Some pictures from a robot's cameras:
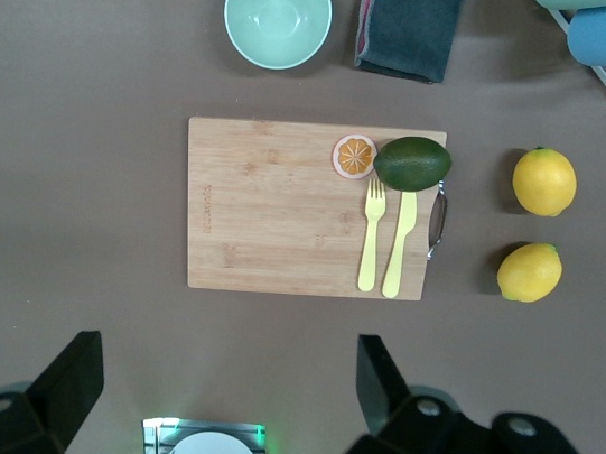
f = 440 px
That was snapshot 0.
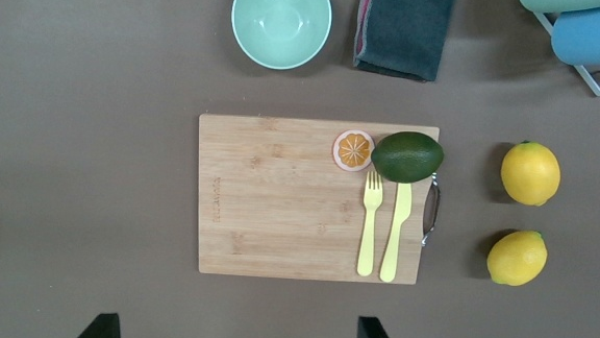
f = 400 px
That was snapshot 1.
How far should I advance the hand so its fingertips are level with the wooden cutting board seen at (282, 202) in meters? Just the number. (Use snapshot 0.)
0.41
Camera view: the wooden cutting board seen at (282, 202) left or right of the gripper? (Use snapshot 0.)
right
